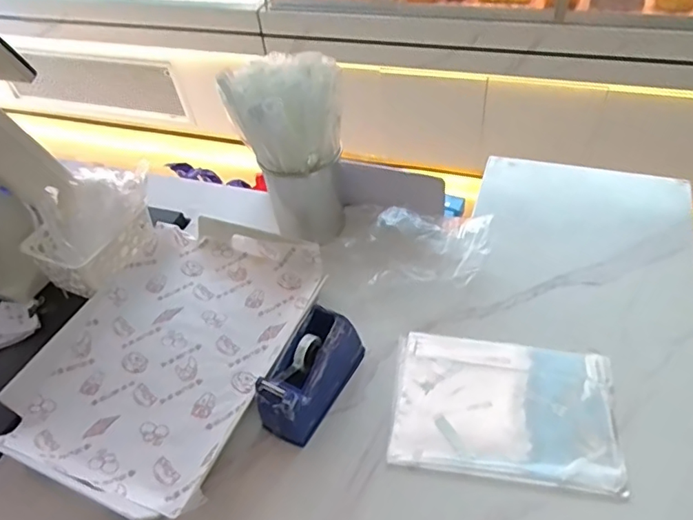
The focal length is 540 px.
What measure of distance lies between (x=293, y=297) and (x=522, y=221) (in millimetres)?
352

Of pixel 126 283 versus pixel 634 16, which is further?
pixel 634 16

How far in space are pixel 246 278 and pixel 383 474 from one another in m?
0.333

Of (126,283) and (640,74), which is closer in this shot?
(126,283)

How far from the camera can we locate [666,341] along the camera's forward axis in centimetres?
62.6

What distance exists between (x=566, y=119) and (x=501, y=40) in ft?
1.270

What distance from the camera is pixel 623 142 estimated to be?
6.304ft

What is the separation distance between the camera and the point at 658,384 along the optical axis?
588 mm

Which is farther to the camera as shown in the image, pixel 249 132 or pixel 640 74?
pixel 640 74

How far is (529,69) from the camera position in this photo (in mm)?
1844

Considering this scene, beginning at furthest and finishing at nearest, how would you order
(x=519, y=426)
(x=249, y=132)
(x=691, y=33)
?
(x=691, y=33)
(x=249, y=132)
(x=519, y=426)

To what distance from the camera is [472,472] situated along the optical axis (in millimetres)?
542

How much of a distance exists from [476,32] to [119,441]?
1.693 m

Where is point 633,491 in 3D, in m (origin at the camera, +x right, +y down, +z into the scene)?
(0.274, 0.220, 0.512)

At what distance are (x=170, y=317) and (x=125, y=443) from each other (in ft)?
0.579

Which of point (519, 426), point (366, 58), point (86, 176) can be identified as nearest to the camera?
point (519, 426)

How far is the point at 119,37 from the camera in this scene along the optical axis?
6.872 feet

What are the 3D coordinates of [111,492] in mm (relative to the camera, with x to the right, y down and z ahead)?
(-237, 233, 540)

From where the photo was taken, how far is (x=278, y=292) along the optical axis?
73.2cm

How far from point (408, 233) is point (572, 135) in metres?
1.522

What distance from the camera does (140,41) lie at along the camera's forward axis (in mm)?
2174

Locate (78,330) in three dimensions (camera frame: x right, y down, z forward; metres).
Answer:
(-0.333, 0.087, 0.668)

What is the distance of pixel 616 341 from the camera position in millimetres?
635
